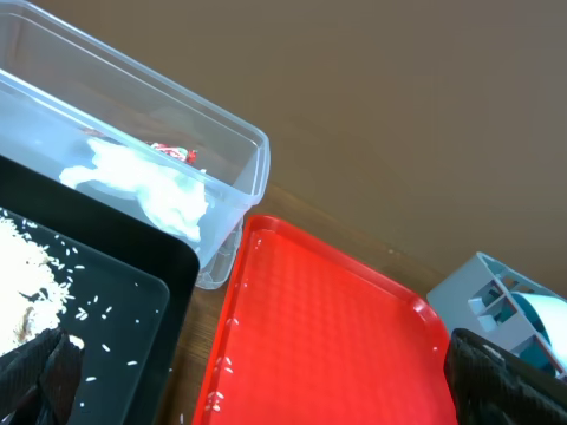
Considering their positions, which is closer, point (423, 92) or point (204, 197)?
point (204, 197)

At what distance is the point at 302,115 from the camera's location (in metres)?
0.581

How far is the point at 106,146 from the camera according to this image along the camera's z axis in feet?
0.938

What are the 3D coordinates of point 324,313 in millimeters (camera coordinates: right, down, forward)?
(43, 109, 418)

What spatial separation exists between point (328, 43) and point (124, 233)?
0.389 m

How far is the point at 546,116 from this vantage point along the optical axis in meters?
0.583

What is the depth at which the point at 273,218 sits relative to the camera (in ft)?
1.634

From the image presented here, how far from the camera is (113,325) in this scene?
26.9cm

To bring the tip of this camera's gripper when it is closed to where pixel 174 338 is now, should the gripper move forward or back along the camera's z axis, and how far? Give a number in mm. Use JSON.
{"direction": "forward", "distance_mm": 166}

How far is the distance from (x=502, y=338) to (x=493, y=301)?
5.2 centimetres

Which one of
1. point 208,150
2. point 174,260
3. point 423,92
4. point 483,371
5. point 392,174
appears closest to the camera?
point 483,371

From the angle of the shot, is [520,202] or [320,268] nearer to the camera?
[320,268]

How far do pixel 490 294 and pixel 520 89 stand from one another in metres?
0.299

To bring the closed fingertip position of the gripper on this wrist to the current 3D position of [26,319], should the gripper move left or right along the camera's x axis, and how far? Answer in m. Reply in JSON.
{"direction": "left", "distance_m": 0.159}

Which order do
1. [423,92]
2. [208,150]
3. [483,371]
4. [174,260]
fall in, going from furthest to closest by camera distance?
[423,92]
[208,150]
[174,260]
[483,371]

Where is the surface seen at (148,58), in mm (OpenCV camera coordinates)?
(-196, -222, 542)

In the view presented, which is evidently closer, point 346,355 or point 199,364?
point 199,364

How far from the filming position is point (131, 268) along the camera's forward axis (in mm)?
320

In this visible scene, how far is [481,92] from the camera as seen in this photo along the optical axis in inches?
22.35

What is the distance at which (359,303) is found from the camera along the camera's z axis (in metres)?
0.472

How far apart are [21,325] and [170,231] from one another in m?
0.133

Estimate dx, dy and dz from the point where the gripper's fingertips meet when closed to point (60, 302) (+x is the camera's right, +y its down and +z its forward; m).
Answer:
(-0.150, 0.029, 0.163)

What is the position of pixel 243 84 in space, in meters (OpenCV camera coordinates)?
(-0.059, -0.188, 0.560)

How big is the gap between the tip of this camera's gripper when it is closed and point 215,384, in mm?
207

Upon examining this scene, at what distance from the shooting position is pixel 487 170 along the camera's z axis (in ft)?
2.047

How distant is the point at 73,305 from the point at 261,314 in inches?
6.49

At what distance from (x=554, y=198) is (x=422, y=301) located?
30.9 centimetres
